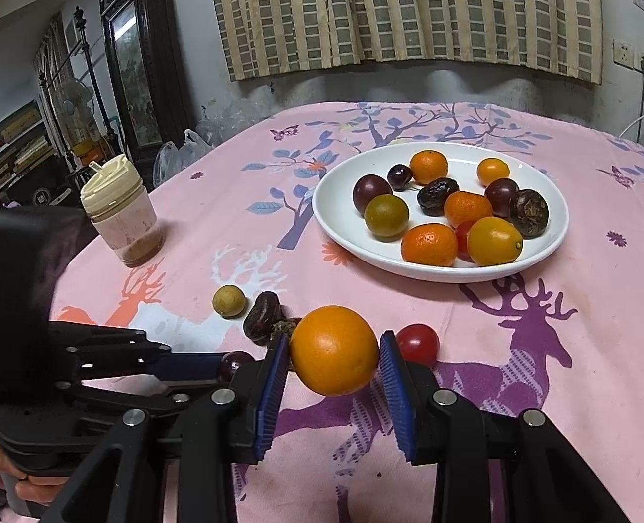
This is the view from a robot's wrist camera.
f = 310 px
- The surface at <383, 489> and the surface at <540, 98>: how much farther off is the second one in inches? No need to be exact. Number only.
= 23
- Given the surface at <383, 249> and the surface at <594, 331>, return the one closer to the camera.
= surface at <594, 331>
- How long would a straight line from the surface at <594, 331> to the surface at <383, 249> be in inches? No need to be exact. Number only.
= 7
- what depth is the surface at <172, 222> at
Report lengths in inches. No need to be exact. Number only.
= 15
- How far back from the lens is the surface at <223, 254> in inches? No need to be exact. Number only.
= 12
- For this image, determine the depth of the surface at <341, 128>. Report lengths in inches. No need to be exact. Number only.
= 21
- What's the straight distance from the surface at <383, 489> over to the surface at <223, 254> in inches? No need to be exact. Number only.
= 10
